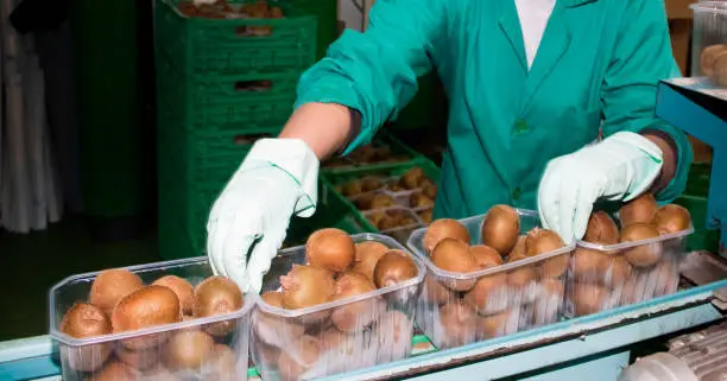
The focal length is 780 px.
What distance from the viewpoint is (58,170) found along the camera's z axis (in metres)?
4.41

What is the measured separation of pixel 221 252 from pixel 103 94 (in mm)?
3036

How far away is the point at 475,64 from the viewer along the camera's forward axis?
5.69ft

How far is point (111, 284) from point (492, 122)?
990 mm

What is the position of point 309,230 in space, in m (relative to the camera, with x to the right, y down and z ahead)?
(-0.23, 0.17, 3.29)

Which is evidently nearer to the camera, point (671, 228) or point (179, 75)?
point (671, 228)

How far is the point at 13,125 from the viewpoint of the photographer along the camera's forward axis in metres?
4.02

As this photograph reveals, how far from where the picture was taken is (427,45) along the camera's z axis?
1670 millimetres

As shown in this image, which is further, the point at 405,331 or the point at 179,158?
the point at 179,158

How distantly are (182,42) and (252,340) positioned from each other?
2442mm

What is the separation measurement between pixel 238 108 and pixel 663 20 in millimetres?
2001

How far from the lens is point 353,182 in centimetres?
326

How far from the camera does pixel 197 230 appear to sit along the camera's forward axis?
3.35 m

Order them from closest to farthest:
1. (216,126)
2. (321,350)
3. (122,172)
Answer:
(321,350), (216,126), (122,172)

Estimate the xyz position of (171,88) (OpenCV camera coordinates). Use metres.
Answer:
(-0.87, -0.46, 3.53)

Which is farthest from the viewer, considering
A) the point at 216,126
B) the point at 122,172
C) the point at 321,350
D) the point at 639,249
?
the point at 122,172

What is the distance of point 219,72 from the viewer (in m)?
3.23

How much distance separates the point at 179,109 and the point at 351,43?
6.62 feet

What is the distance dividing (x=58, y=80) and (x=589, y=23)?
11.2ft

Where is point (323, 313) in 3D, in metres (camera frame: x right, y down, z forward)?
(-0.05, 0.16, 0.99)

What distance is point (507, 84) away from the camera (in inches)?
68.0

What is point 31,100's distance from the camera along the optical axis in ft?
13.5

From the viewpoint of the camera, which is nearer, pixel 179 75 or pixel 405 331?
pixel 405 331
